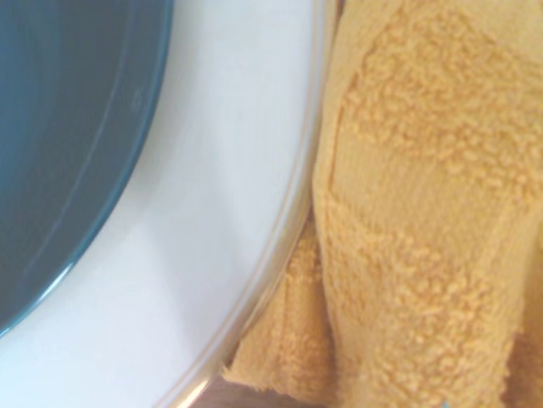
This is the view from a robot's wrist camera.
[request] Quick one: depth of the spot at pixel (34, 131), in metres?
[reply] around 0.136 metres
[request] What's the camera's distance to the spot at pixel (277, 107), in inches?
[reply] around 4.7 inches
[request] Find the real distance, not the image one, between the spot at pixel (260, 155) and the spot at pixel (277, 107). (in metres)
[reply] around 0.012 metres
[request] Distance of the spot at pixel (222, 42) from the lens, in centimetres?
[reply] around 12.1 centimetres
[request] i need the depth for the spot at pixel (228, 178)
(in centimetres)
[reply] around 12.4 centimetres
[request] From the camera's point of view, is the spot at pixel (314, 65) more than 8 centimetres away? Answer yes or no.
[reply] yes
